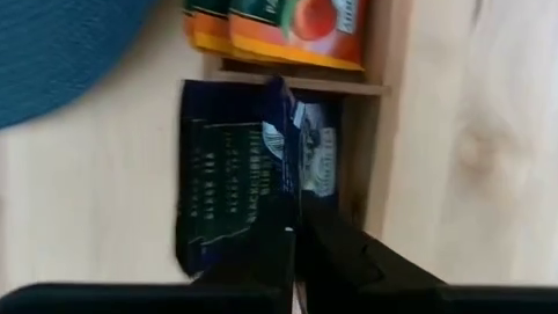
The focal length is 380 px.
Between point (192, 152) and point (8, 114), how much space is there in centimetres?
12.7

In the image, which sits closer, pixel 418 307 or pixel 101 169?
pixel 418 307

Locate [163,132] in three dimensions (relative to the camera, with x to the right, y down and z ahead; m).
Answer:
(-0.061, -0.013, 0.195)

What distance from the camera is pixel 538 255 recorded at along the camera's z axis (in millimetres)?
221

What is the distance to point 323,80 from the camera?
149 mm

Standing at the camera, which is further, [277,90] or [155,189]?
[155,189]

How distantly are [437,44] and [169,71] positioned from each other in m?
0.139

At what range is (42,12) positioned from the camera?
173 mm

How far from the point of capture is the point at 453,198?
0.693 feet

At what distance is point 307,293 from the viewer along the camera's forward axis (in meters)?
0.094

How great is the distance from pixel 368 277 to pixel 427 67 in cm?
16.2

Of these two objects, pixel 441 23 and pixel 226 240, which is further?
pixel 441 23

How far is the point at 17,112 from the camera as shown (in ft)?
0.596

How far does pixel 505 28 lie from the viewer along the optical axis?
0.196 metres

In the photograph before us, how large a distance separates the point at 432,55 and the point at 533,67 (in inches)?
2.17

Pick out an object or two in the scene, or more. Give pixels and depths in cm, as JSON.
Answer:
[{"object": "dark blue tea sachet", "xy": [235, 190], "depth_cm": 13.3}]

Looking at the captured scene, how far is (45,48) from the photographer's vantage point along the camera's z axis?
176 mm

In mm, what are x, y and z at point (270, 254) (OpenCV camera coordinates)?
(-2, 17, 67)
